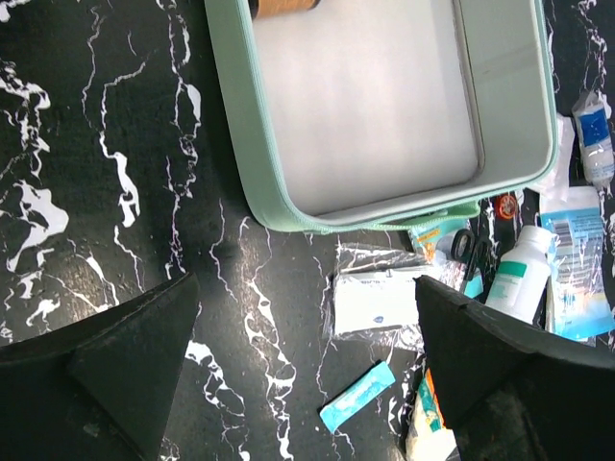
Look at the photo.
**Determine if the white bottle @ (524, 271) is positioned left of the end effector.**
no

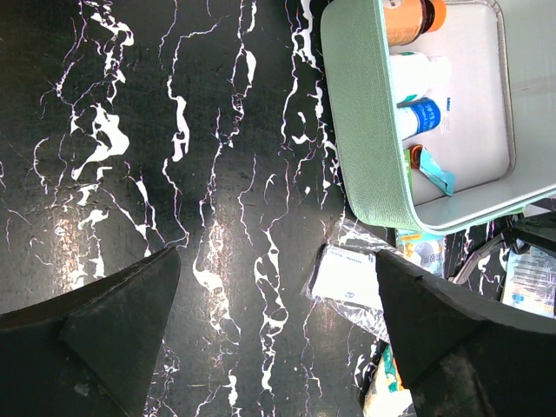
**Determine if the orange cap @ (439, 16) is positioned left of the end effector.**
no

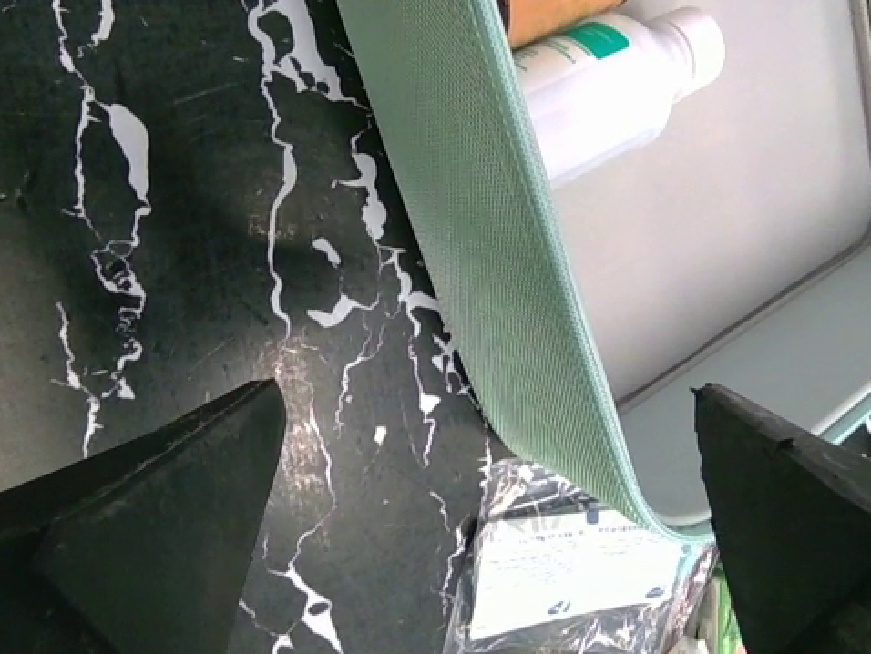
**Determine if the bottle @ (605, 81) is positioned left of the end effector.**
no

